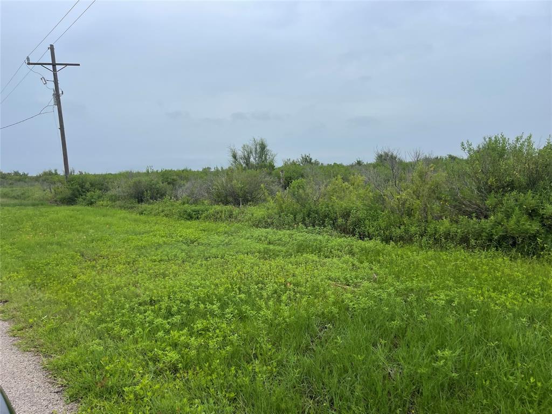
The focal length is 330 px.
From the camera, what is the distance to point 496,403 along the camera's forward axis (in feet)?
8.05

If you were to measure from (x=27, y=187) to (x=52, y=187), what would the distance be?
11.2 m

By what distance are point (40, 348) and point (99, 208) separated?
58.9 ft

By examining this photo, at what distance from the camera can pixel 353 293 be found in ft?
15.4

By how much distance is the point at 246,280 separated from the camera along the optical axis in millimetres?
5547

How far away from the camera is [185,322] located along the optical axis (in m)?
4.12

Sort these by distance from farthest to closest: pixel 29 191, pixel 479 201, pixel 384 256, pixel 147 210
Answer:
pixel 29 191, pixel 147 210, pixel 479 201, pixel 384 256

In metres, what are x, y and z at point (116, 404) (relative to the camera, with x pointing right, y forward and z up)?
(-1.38, 2.81, -1.70)

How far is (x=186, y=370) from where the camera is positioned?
10.5 feet

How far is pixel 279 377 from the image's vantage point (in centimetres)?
294

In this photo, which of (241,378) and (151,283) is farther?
(151,283)

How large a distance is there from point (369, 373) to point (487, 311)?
6.31 feet

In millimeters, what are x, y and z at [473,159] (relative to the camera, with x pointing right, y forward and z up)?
(5249, 8648, 1253)

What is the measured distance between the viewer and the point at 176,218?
1497cm

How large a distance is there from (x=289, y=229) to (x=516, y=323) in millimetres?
7508

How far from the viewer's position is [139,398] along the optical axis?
9.28 ft

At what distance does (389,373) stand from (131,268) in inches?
225

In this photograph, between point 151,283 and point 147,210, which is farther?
point 147,210

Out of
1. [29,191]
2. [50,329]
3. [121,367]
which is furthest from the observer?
[29,191]

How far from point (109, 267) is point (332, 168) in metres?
21.0

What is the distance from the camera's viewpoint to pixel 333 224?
10.4m

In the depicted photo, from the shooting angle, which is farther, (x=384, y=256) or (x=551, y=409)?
(x=384, y=256)

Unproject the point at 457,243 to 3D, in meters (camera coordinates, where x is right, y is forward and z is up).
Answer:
(4.26, 7.64, -0.87)
